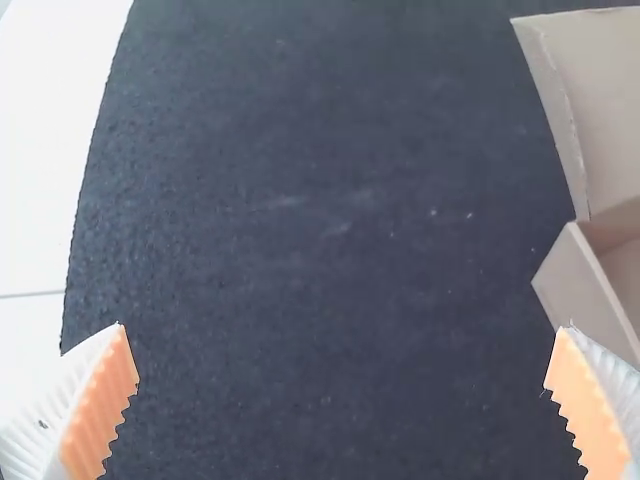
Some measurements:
Q: closer to camera: point <53, 385> or point <349, 287>?
A: point <53, 385>
Q: How much extra depth does point <411, 121> have over point <327, 369>, in m? Round it. Number only.
A: 0.09
Q: From where this photo was taken, how far away is point <112, 32>, in m? Round it. Number only.
A: 0.53
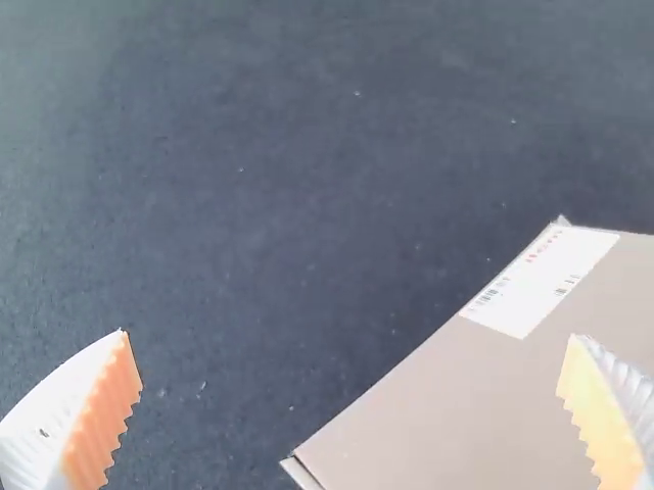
Q: closer to camera: point <262, 57> or point <315, 405>?
A: point <315, 405>
Q: From where this photo was taken, how far away is point <286, 134>, in m? Round it. Number only.
A: 0.40
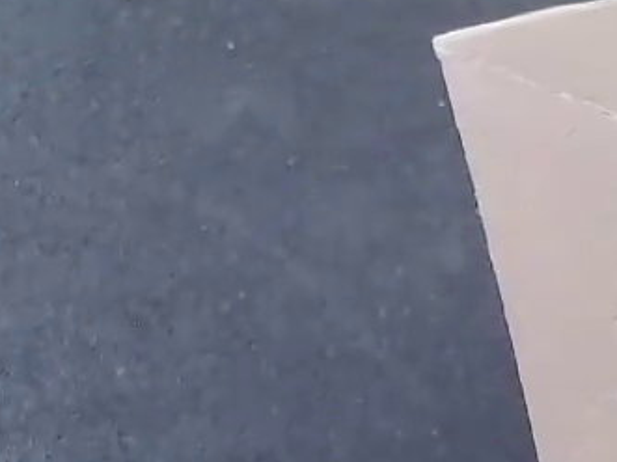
Q: closer to camera: point <43, 457> or point <356, 144>?
A: point <43, 457>
Q: From where this photo was taken, how far away is point <66, 397>, in m? Round it. Number only.
A: 0.28
